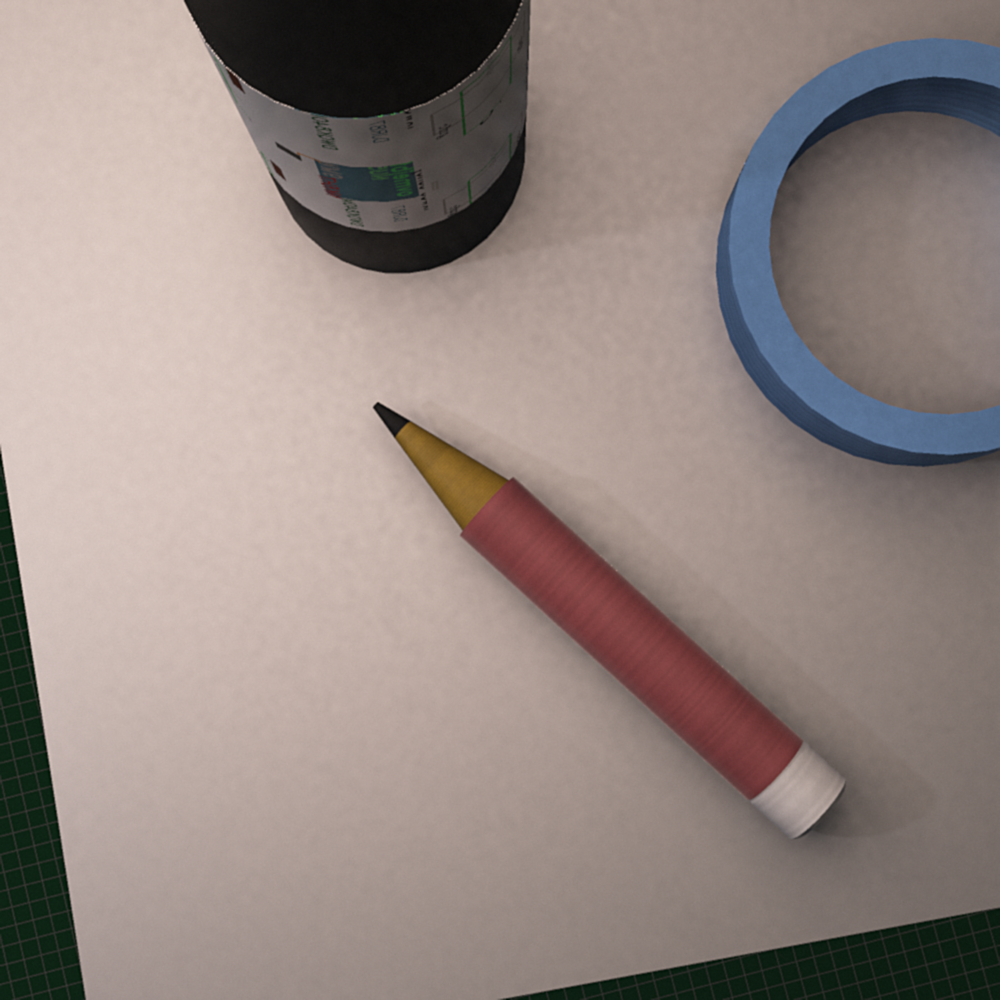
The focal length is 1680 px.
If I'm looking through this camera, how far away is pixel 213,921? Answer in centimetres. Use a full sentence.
Relative to the camera, pixel 213,921 sits at a depth of 38.1 centimetres.

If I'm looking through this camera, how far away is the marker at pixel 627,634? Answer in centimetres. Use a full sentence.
Relative to the camera, the marker at pixel 627,634 sits at a depth of 36.8 centimetres.

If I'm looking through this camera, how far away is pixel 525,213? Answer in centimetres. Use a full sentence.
Relative to the camera, pixel 525,213 sits at a depth of 39.6 centimetres.

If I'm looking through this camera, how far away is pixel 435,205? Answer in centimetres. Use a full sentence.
Relative to the camera, pixel 435,205 sits at a depth of 34.2 centimetres.

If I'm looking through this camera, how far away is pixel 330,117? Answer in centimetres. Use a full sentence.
Relative to the camera, pixel 330,117 sits at a depth of 28.0 centimetres.

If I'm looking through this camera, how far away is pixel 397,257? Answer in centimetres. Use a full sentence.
Relative to the camera, pixel 397,257 sits at a depth of 37.9 centimetres.

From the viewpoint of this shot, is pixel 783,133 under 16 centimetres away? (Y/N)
N

